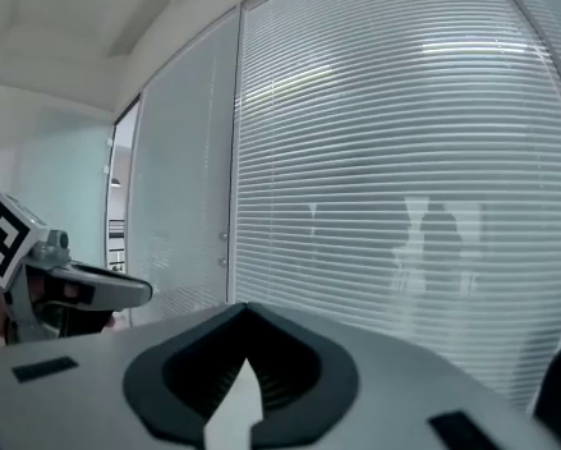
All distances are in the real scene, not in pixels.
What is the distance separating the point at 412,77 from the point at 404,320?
619 millimetres

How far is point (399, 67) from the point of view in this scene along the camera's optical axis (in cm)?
39.5

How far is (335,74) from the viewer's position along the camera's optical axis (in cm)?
48.6

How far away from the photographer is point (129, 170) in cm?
118.6

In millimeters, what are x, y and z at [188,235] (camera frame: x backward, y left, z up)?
(-814, 414, -54)

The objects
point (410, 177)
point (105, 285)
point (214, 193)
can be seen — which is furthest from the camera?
point (214, 193)

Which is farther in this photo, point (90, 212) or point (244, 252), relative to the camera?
point (90, 212)

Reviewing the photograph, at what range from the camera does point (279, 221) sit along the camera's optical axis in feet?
1.967

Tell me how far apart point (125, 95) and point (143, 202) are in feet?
4.786

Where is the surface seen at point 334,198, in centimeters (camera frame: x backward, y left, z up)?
(-51.5, -14.6, 6.9)

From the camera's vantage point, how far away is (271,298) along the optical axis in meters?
0.615

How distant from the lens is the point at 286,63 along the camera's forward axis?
0.563 metres

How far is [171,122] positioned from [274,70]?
0.679 meters

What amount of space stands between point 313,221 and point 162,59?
161.5cm

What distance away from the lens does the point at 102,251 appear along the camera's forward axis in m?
1.626

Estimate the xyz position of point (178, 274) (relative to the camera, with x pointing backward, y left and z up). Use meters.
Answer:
(-0.858, 0.494, -0.249)

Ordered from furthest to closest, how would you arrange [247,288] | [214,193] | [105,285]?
[214,193]
[247,288]
[105,285]

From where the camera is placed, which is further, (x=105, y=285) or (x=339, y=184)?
(x=339, y=184)

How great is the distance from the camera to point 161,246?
0.936 metres

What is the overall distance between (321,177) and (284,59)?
477 mm

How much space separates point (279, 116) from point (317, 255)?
0.458 meters

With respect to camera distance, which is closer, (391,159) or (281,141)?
(391,159)

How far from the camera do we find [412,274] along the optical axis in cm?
42.2
